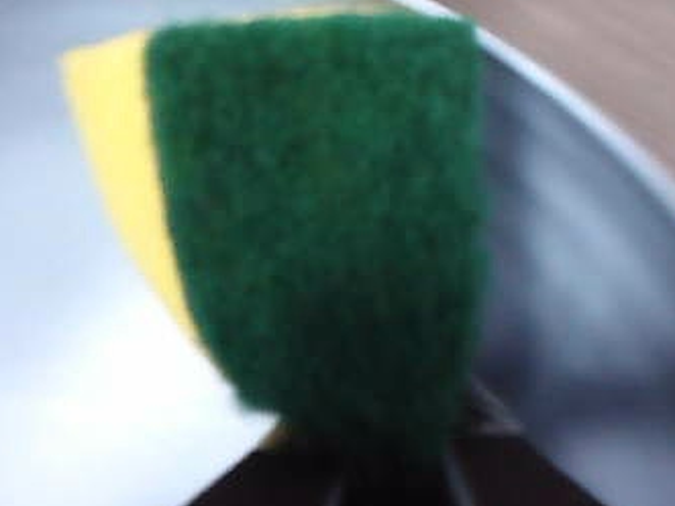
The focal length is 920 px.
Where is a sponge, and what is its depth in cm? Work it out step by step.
Pixel: (288, 162)
Opposite edges: (270, 16), (282, 416)
Apparent size = sqrt((282 - 270)^2 + (416 - 16)^2) = 400 px
Real size ≈ 4.3 cm
Depth = focal length * real size / apparent size = 920 * 4.3 / 400 = 9.9 cm
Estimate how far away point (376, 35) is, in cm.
9.8
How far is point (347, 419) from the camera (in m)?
0.098
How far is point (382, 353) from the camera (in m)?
0.097
